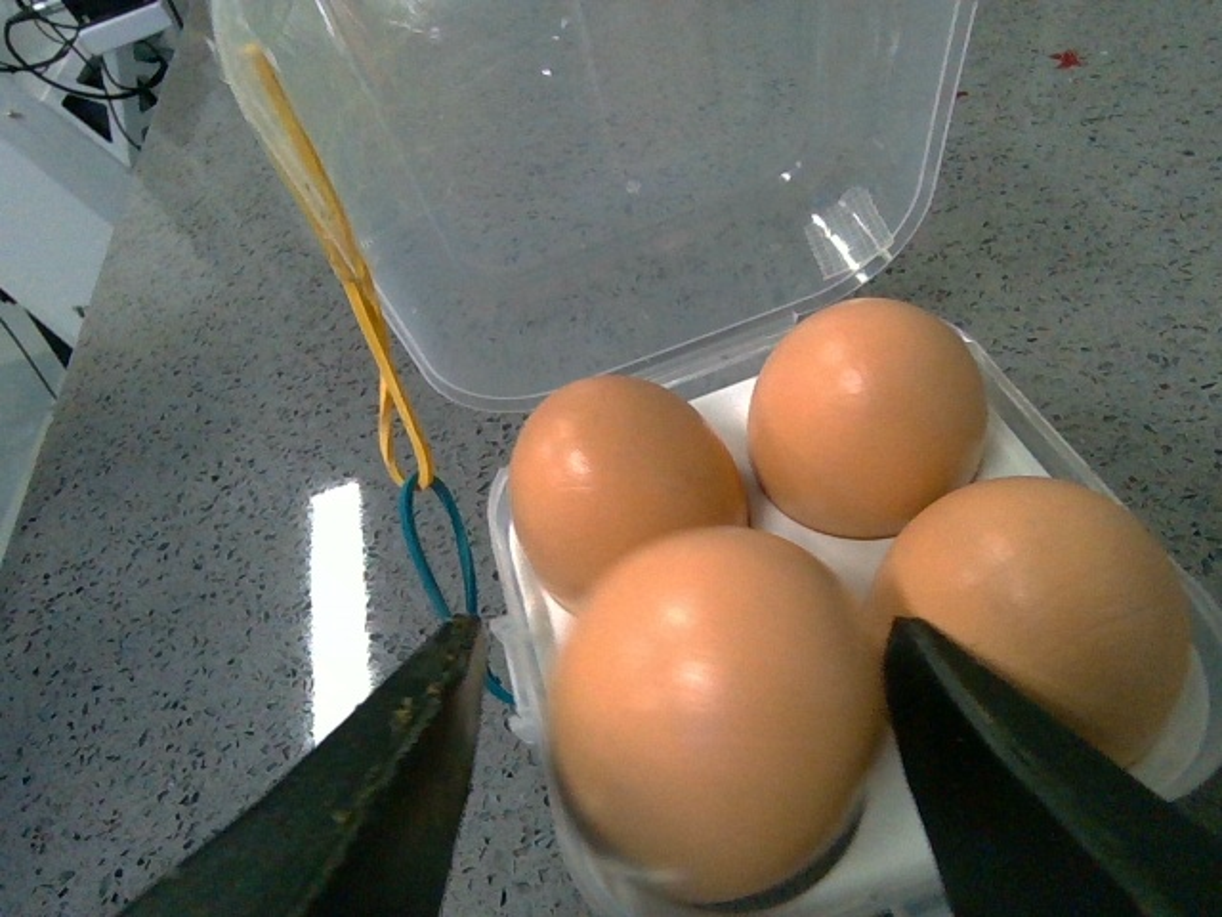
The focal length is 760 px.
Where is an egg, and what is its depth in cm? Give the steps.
Position in the image: (867, 419)
Endpoints: (764, 488), (964, 344)
Size in pixels = √((964 - 764)² + (488 - 344)²) = 246 px
Actual size ≈ 4.1 cm
Distance = focal length × actual size / size in pixels = 760 × 4.1 / 246 = 12.7 cm
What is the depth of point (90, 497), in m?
0.23
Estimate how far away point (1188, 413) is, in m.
0.17
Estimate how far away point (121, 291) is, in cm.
30.6
